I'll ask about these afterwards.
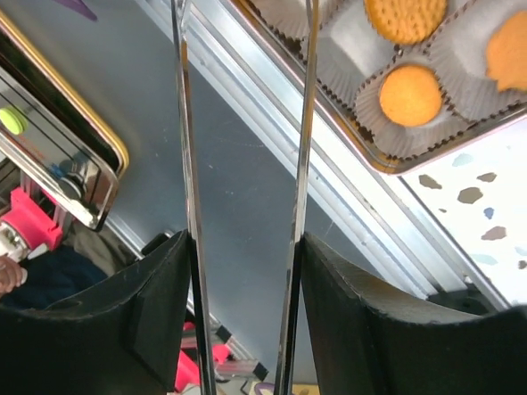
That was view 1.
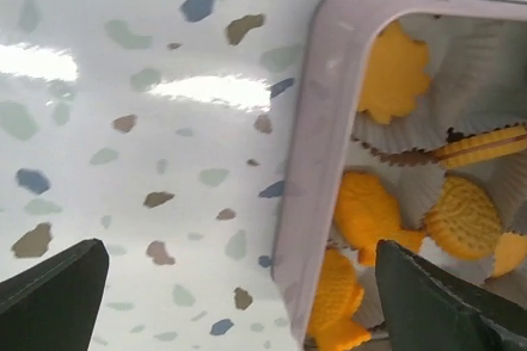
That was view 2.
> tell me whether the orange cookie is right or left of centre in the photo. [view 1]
right
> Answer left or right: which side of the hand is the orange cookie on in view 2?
right
